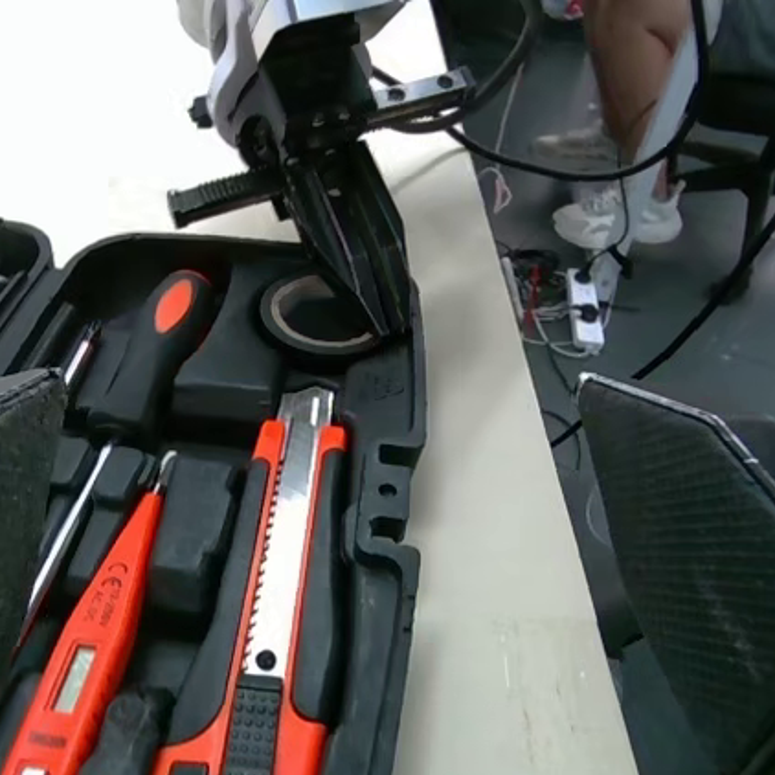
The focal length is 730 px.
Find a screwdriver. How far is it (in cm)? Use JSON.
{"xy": [87, 665], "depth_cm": 18.6}
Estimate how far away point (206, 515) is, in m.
0.220
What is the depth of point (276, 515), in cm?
21.7
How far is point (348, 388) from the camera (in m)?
0.257
